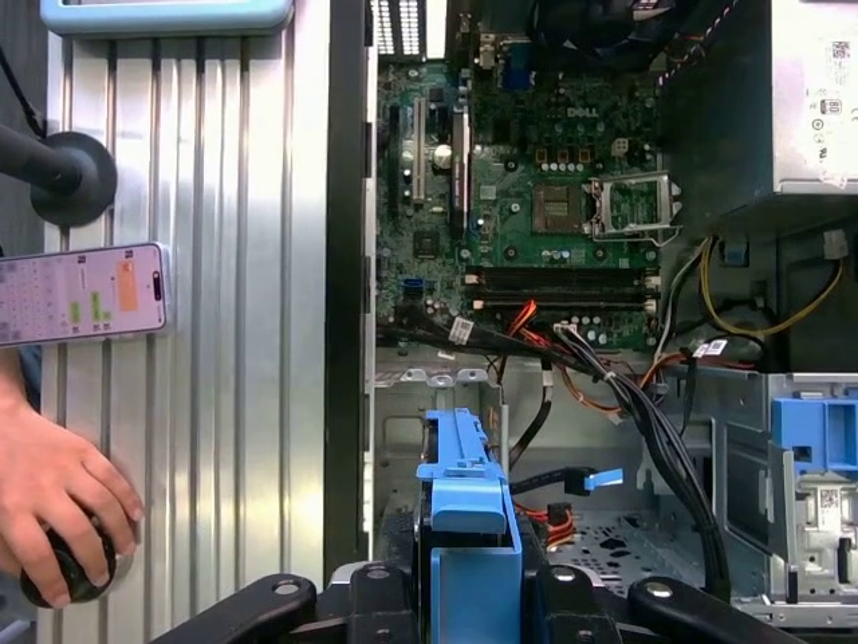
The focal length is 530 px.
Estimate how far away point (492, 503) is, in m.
0.123
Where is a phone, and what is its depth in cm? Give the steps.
Position in the image: (83, 291)
Edges: (78, 251), (87, 337)
Size in the image = √((87 - 78)² + (337 - 251)²) = 86 px
True size ≈ 7.5 cm
Distance from the camera = focal length × true size / size in the image = 530 × 7.5 / 86 = 46.2 cm
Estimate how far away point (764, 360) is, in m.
0.398
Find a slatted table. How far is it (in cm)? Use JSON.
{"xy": [229, 403], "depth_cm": 46.2}
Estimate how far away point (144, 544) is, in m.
0.460
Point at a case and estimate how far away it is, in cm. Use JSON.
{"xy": [346, 269], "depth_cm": 29.1}
